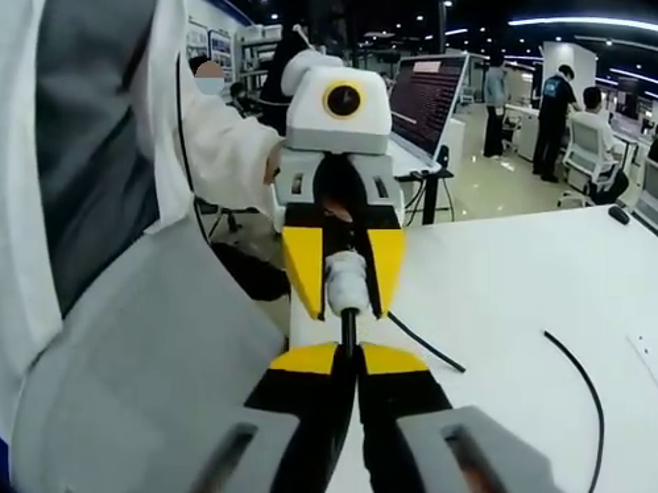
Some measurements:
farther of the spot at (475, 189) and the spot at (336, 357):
the spot at (475, 189)
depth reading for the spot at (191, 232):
28 cm
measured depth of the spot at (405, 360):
9 cm
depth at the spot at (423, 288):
46 cm
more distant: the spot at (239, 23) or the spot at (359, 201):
the spot at (239, 23)
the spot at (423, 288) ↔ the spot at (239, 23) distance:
467 cm
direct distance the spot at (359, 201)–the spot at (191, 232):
21 cm
